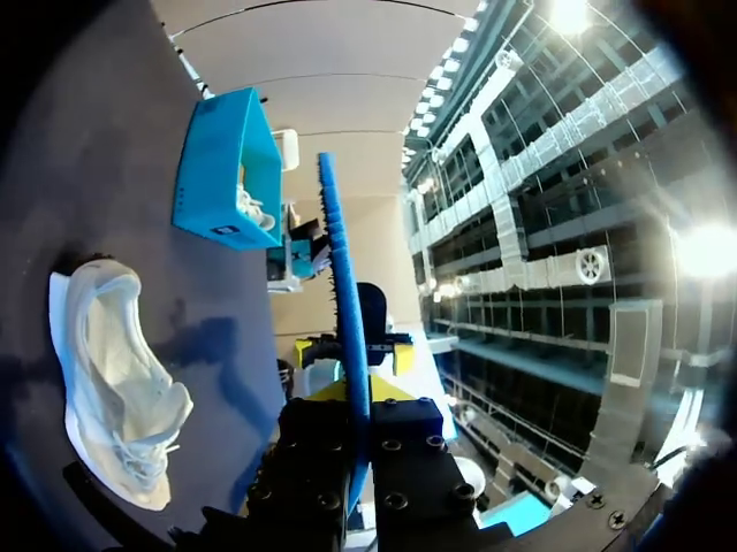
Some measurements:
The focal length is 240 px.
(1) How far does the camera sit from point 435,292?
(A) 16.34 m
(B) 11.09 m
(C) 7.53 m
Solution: (C)
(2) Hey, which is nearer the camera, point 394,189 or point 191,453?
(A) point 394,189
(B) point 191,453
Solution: (B)
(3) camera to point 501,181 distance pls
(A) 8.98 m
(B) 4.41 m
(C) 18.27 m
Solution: (B)
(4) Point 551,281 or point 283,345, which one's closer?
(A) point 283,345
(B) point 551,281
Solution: (A)
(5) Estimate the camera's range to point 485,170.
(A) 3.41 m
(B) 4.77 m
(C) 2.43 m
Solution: (B)
